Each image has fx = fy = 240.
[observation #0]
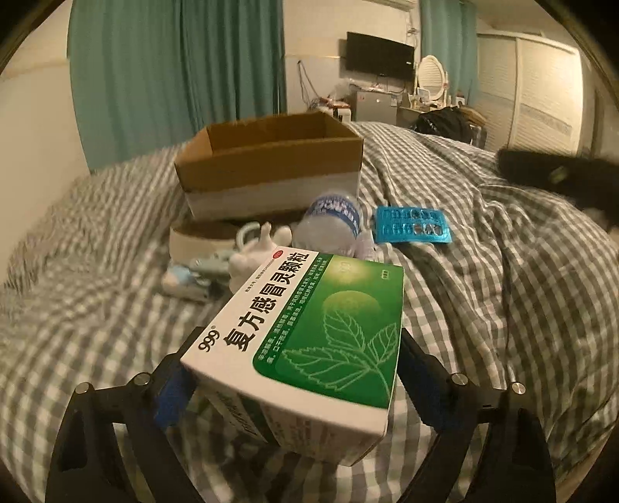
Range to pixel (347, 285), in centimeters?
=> 10.3 cm.
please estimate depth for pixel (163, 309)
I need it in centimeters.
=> 20.6 cm.
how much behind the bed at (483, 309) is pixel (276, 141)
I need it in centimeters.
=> 20.3 cm.
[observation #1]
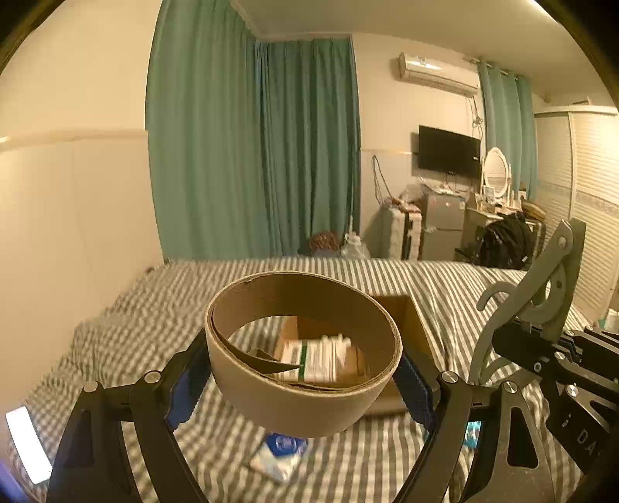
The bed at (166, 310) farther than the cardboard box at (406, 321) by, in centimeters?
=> 13.0 cm.
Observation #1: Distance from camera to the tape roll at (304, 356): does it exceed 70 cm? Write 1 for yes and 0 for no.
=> 0
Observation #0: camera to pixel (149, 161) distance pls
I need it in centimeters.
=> 55.3 cm.
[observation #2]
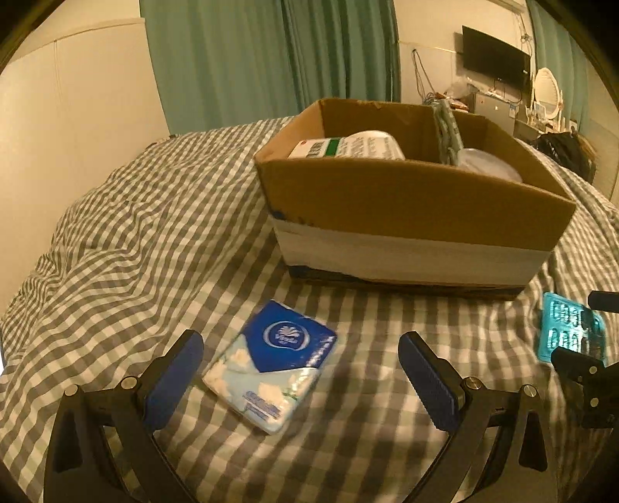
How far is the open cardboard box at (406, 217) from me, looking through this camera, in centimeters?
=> 12.1 cm.
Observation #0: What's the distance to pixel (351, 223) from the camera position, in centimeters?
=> 22.3 cm.
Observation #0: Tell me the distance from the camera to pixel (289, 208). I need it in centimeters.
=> 29.5 cm.
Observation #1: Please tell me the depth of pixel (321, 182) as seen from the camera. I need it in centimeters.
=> 232.7 cm.
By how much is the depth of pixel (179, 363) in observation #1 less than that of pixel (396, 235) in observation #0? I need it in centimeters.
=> 20.0 cm.
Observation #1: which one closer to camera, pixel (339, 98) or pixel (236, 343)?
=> Pixel (236, 343).
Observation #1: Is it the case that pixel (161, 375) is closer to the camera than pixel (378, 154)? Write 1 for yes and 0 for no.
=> 1
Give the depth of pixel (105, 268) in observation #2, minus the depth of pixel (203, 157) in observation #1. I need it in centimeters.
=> -92.1 cm.
